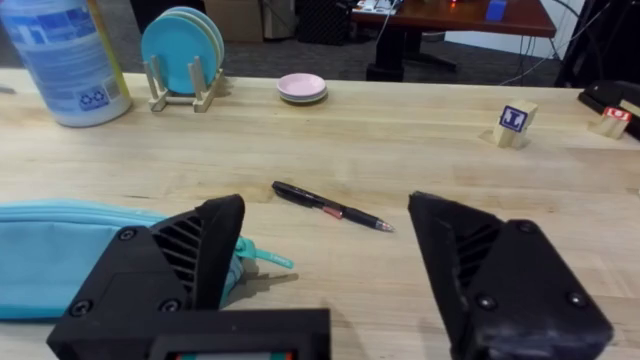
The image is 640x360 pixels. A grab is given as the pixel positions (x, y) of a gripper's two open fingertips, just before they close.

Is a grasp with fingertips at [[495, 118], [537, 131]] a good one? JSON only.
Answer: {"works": true}

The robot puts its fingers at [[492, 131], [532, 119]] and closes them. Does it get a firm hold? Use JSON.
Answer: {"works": true}

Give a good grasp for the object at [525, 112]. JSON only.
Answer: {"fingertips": [[482, 119], [546, 132]]}

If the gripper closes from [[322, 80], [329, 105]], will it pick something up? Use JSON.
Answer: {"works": false, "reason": "slips"}

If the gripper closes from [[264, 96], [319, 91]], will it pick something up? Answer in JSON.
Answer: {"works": false, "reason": "finger_hits_object"}

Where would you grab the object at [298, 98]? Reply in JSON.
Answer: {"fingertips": [[274, 94], [329, 92]]}

